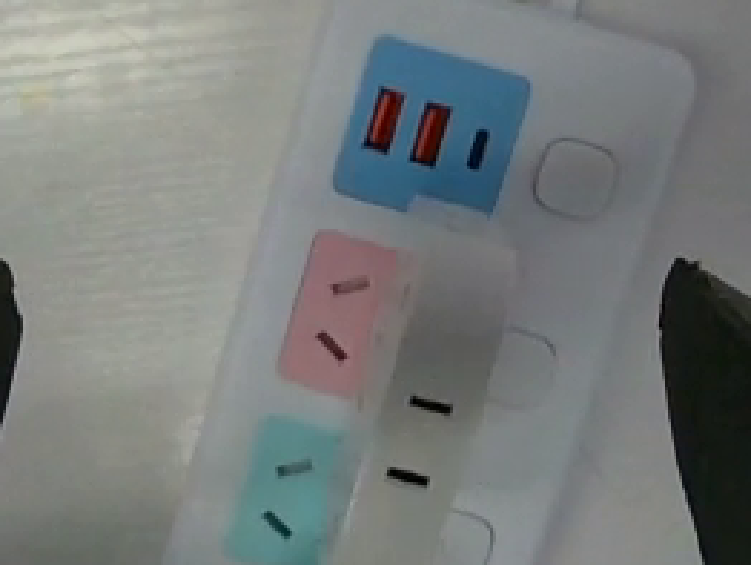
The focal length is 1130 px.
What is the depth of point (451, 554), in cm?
24.5
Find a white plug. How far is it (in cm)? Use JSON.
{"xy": [422, 411], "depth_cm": 18.4}
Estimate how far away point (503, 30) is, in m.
0.233
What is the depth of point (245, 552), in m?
0.243
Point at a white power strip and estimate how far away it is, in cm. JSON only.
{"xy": [474, 101], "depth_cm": 23.2}
